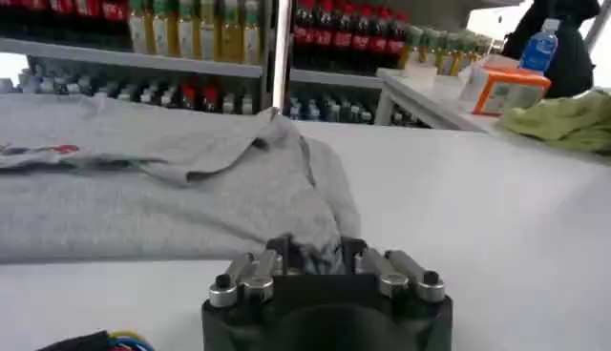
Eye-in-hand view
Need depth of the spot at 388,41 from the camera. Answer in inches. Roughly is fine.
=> 40 in
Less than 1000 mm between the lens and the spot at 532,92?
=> Yep
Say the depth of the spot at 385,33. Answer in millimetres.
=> 1003 mm
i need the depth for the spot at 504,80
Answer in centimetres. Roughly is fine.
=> 57 cm
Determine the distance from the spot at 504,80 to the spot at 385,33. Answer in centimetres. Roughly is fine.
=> 53 cm
